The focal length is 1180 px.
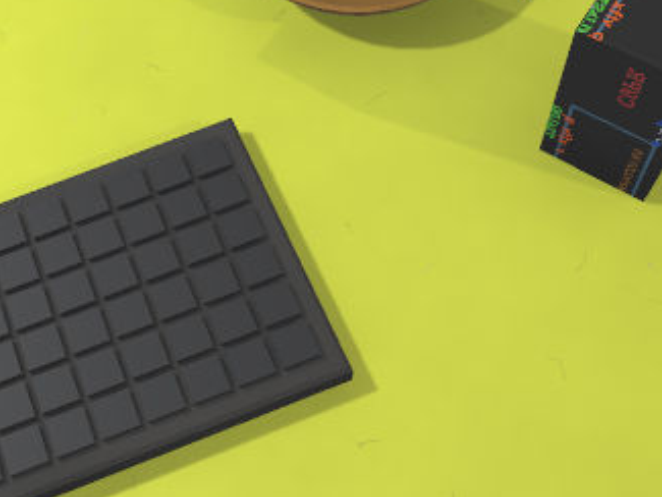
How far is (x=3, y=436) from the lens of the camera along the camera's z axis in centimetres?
45.9

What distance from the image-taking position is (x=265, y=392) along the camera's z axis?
472 millimetres

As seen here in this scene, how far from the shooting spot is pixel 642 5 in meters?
0.463

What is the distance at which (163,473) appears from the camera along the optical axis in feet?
1.546
